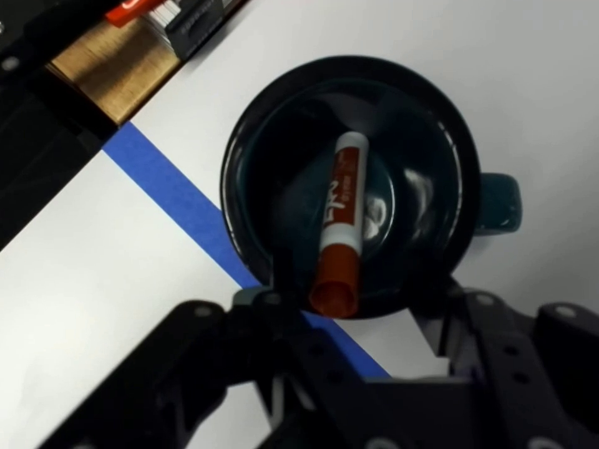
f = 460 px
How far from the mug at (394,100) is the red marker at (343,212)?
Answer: Roughly 51mm
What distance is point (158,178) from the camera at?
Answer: Roughly 265mm
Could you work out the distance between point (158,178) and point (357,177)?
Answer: Roughly 121mm
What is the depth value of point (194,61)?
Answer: Roughly 270mm
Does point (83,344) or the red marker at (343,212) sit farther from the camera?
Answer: Point (83,344)
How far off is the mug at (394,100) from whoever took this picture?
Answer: Roughly 193mm
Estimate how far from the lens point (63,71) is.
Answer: Roughly 263mm
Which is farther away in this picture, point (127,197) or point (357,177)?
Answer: Point (127,197)
